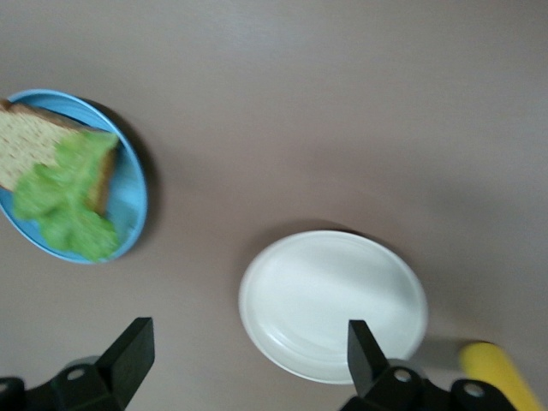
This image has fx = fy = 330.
in gripper frame, up/down to the spot at (496, 373) in cm?
=> down by 13.2 cm
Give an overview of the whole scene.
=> A blue plate with bread and leafy lettuce sits at the left of a plain greyish surface, and an empty white plate lies to its right. A rounded yellow object is partly visible at the lower right, and the black gripper fingers reach in from the bottom edge.
tcp to the cream-white plate at (333, 305) along the approach axis, how far
Answer in cm.
=> 20.6 cm
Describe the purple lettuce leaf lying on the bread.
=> The lettuce leaf on the bread is green, not purple.
By how much should the gripper move forward to bring its tips level with the spot at (496, 373) in cm?
=> 15.9 cm
Which direction and how far sideways to align the fingertips with the cream-white plate at (333, 305) in cm?
=> right by 7.8 cm
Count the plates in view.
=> Two plates
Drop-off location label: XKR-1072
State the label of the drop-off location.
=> The drop-off location label is XKR-1072.
